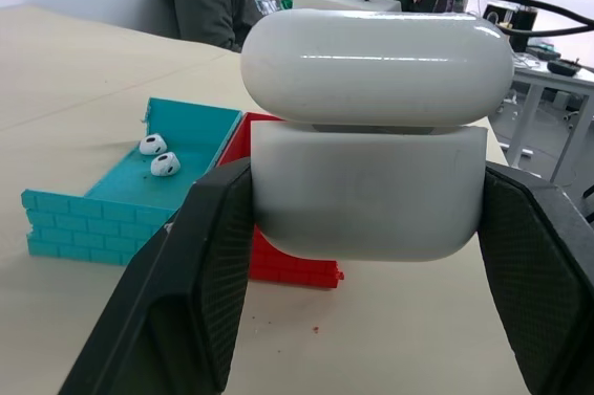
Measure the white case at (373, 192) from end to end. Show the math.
Real span ≈ 4.9 cm
Opposite edges: (253, 189), (482, 195)
Apparent span = √((482 - 253)² + (195 - 189)²) = 229 px
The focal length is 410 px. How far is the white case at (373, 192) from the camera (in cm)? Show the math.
Distance from the camera = focal length × real span / apparent span = 410 × 4.9 / 229 = 8.8 cm
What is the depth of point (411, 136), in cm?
8.2
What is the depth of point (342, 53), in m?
0.08
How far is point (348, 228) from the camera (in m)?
0.09
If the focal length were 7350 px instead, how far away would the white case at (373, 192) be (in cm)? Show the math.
Distance from the camera = focal length × real span / apparent span = 7350 × 4.9 / 229 = 157.3 cm
